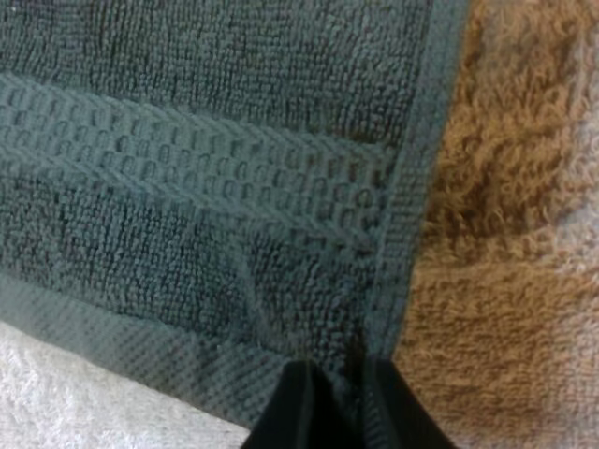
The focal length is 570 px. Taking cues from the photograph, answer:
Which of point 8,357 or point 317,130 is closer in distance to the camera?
point 317,130

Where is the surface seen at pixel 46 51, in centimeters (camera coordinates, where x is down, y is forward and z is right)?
(-4.9, 15.5, -7.0)

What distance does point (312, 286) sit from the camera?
135mm

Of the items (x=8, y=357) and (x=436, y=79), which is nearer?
(x=436, y=79)

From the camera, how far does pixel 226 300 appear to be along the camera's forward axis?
14.8 cm

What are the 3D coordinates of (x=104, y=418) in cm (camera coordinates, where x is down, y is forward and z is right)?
(5.9, 18.3, -6.4)

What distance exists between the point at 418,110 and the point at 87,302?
10.5 cm

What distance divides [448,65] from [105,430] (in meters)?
0.152

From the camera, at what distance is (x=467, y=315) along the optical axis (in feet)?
0.501

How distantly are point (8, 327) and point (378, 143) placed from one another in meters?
0.125

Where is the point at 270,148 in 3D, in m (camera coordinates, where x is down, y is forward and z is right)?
(-0.021, 0.138, -0.009)

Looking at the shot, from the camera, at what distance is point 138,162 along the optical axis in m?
0.149

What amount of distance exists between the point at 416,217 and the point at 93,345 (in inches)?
3.89

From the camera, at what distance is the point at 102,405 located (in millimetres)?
180

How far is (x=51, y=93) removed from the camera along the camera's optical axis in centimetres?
15.6

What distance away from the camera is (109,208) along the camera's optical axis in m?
0.154

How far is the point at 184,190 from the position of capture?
0.480ft

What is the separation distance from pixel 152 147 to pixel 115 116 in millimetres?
14

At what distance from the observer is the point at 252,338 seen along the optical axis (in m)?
0.146

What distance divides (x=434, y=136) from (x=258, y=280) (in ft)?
0.177
